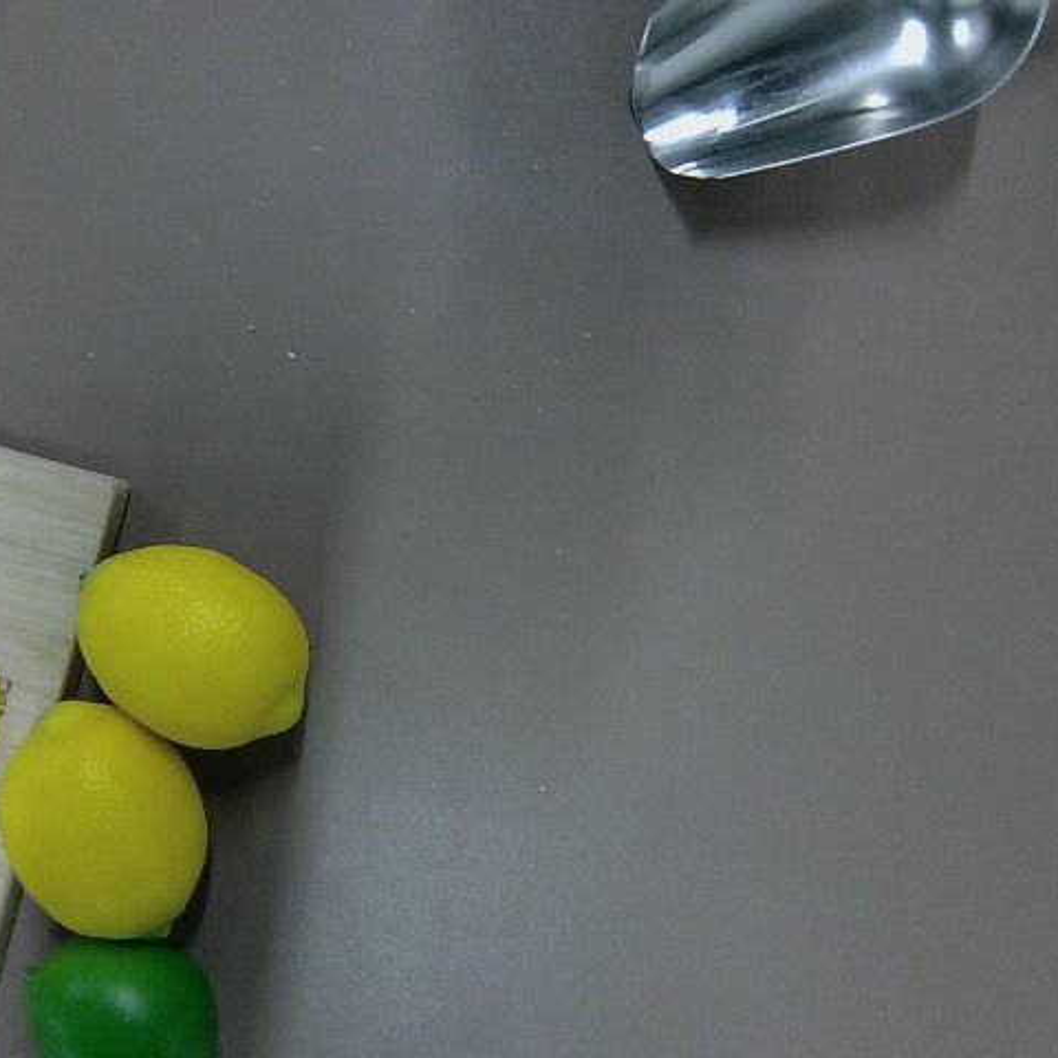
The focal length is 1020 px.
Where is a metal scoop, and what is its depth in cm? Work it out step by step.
Location: (748, 87)
Endpoints: (633, 88), (995, 88)
Apparent span = 995 − 633 = 362 px
True span ≈ 13.1 cm
Depth = focal length × true span ÷ apparent span = 1020 × 13.1 ÷ 362 = 36.9 cm
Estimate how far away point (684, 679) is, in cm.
41.0
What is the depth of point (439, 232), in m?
0.412
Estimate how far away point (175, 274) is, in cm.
41.1
